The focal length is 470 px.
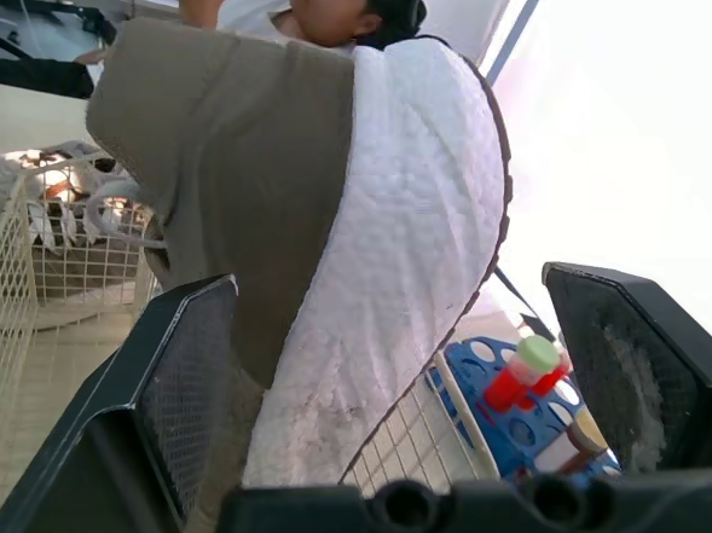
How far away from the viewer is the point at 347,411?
4.29 inches

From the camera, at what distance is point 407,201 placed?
0.324 ft

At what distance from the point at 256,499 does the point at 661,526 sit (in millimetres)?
40

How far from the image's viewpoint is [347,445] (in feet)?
0.369

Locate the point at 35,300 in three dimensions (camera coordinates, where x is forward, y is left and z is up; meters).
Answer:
(0.361, 0.248, -0.026)

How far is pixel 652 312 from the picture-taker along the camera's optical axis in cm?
7.0

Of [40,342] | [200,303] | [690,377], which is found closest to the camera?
[690,377]

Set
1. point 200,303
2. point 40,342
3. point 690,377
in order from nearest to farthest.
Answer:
1. point 690,377
2. point 200,303
3. point 40,342

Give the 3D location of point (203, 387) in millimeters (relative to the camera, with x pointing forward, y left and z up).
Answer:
(81, 26, -21)

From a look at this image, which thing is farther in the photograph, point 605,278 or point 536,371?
point 536,371

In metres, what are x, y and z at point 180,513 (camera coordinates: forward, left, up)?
(0.069, 0.026, -0.037)

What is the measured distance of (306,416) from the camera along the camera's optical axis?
106 millimetres

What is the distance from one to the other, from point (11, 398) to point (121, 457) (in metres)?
0.333

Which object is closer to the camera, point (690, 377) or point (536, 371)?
point (690, 377)

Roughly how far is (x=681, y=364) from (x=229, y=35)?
0.117 meters

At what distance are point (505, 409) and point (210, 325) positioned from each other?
1.270 ft

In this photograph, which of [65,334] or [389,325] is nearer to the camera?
[389,325]

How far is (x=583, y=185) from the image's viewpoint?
77.0cm

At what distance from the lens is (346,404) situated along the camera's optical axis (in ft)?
0.355

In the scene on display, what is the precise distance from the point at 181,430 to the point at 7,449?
306 mm

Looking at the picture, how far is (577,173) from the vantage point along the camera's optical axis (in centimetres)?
78.1

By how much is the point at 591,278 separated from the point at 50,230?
0.369 m

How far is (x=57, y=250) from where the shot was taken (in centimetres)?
34.5
